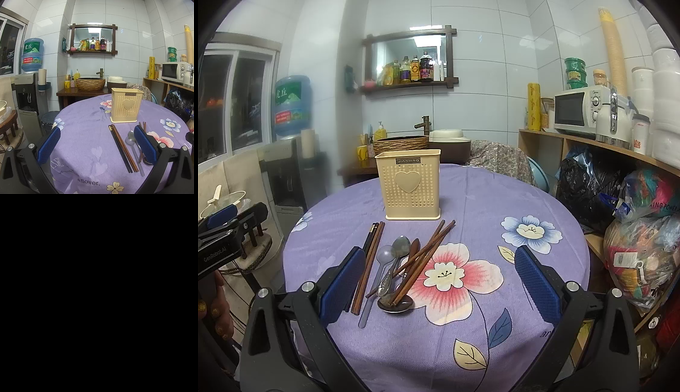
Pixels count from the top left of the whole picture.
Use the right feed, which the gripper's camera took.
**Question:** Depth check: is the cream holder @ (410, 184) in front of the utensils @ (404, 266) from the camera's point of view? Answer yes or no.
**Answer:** no

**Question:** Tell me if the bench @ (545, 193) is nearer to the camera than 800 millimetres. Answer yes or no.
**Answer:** yes

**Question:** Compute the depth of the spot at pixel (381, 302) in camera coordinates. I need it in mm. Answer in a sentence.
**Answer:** The camera is separated from the spot at pixel (381, 302) by 204 millimetres.

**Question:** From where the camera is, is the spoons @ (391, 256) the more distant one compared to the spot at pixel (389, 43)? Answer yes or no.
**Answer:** no

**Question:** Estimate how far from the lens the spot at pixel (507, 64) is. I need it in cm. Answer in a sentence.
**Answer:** Seen from the camera, the spot at pixel (507, 64) lies at a depth of 116.8 centimetres.

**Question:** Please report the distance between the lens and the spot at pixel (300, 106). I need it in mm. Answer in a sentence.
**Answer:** The camera is separated from the spot at pixel (300, 106) by 810 millimetres.

